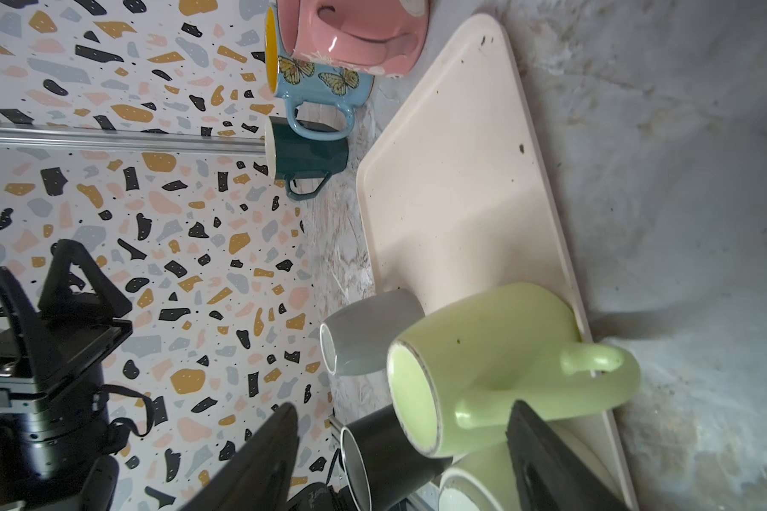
Measured horizontally, which is nearer the left border of the photo: the dark green cup at pixel (299, 158) or the pale green mug at pixel (495, 350)?
A: the pale green mug B: the dark green cup

B

If the pale green mug at pixel (495, 350) had been mistakenly moved to exactly where the pink mug at pixel (376, 47) is, which way would it need to go back in the image, right or left?
A: right B: left

A

Which of the pale green mug at pixel (495, 350) or the dark green cup at pixel (299, 158) leaves more empty space between itself and the bottom of the image?
A: the dark green cup B: the pale green mug

A

Suppose both were swapped for identical balls at the same spots. Which ball would appear larger, the pale green mug at pixel (495, 350) or the blue butterfly mug at pixel (302, 82)?
A: the pale green mug B: the blue butterfly mug

A

